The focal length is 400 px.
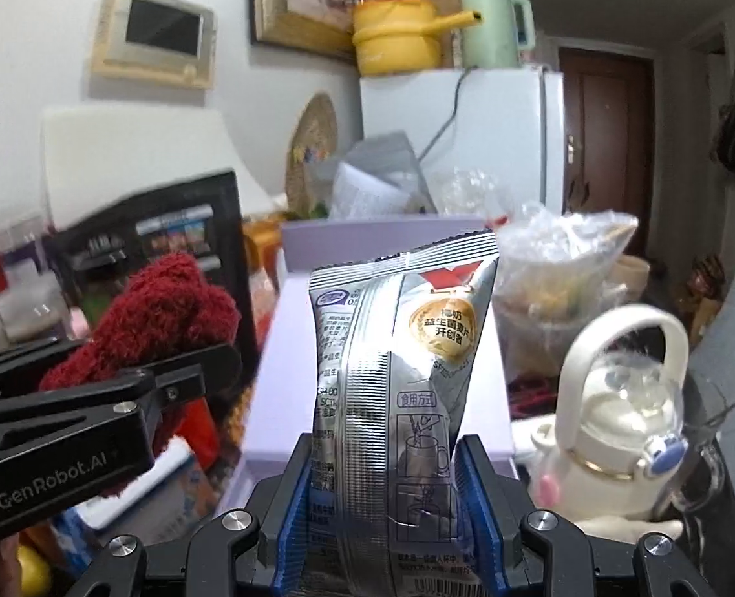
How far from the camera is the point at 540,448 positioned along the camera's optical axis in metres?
0.218

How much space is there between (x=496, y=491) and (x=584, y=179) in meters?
3.848

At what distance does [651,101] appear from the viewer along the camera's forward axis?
8.471ft

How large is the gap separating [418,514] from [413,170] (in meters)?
0.526

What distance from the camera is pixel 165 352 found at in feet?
0.418

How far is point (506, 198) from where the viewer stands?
0.697 m

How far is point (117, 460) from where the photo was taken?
0.257 feet

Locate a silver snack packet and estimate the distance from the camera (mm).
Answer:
(399, 389), 93 mm

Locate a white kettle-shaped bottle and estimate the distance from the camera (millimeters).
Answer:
(618, 415), 177 millimeters

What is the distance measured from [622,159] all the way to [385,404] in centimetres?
389.0

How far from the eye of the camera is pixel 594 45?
258.6cm

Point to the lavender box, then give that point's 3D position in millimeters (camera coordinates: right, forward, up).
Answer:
[295, 415], at (-62, 323, -98)

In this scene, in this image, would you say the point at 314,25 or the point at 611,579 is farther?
the point at 314,25

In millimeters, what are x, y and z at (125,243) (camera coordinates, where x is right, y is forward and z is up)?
(-259, 369, 64)

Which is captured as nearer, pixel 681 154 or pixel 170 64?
pixel 170 64

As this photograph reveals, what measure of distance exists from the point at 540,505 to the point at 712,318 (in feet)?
6.935

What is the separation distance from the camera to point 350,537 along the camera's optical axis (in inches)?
3.46

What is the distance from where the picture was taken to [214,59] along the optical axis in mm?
564

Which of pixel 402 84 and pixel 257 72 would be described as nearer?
pixel 257 72

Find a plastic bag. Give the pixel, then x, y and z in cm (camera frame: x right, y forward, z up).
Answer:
(554, 279), at (19.6, 38.8, 2.3)

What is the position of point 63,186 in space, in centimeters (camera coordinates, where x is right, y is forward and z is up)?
(-37.9, 37.6, 15.0)
